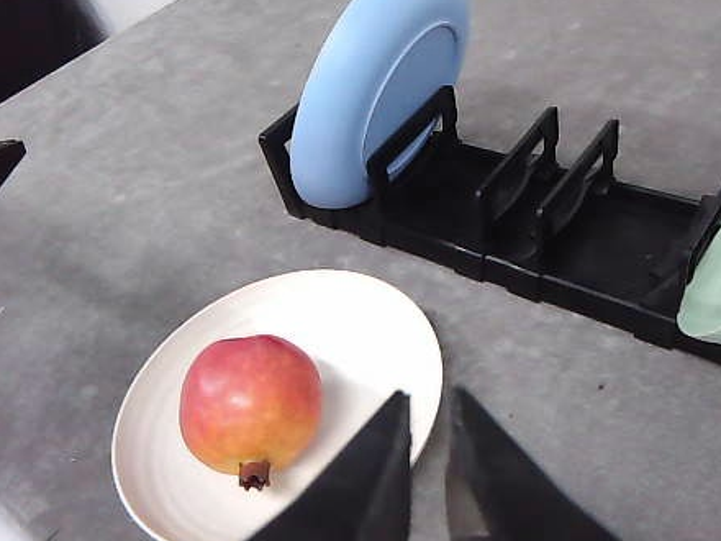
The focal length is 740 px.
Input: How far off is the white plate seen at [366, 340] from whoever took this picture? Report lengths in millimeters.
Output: It's roughly 487 millimeters from the lens.
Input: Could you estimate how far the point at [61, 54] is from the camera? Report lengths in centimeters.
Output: Roughly 174 centimeters from the viewpoint.
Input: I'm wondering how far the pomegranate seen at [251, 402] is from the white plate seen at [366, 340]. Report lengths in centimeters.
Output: I get 10 centimeters.
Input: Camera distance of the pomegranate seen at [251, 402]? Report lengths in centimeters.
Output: About 41 centimeters from the camera.
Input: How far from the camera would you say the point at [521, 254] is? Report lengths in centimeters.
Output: It's 49 centimeters away.
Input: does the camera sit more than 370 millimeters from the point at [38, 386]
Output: yes
